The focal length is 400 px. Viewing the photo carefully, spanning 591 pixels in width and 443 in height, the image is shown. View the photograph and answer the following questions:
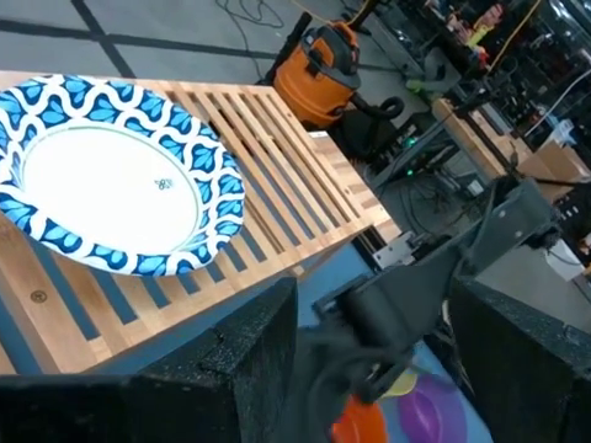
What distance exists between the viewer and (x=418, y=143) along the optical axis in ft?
6.43

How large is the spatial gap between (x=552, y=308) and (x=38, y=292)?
377.3 cm

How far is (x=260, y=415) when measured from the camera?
7.2 centimetres

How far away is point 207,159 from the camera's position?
368 mm

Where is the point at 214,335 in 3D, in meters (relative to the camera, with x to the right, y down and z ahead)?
(-0.014, 0.020, 0.073)

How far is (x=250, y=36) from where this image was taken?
2922 mm

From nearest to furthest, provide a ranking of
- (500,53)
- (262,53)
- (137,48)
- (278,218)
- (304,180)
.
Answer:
1. (278,218)
2. (304,180)
3. (137,48)
4. (262,53)
5. (500,53)

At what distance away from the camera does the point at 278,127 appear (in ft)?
1.80

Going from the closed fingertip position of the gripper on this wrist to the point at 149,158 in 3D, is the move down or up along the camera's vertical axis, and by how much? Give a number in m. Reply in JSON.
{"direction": "up", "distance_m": 0.075}

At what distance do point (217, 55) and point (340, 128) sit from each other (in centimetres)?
89.3

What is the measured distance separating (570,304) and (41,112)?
4.24 meters

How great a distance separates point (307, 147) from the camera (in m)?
0.56

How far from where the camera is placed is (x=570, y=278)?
12.298 ft

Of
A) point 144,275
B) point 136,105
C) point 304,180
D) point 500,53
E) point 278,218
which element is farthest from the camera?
point 500,53

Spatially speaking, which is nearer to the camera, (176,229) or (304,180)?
(176,229)

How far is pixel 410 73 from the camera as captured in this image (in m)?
4.32

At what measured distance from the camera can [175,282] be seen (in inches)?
12.94

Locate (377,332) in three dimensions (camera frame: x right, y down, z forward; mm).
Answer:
(64, 87, 305)

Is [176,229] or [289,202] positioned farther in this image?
[289,202]

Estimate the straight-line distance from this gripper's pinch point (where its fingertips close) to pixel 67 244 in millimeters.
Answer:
209

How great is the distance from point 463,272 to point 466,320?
0.28 metres

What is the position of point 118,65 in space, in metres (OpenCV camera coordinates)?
(-0.837, -0.745, 2.002)

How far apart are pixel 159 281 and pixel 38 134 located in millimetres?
136

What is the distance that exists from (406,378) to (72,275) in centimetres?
49.4

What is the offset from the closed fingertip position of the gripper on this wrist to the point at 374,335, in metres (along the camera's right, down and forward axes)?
(0.040, 0.069, 0.198)

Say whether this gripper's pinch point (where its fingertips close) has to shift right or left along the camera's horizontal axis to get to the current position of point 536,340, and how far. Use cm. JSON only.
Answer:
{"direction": "right", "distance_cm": 2.0}

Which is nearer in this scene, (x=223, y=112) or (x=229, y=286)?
(x=229, y=286)
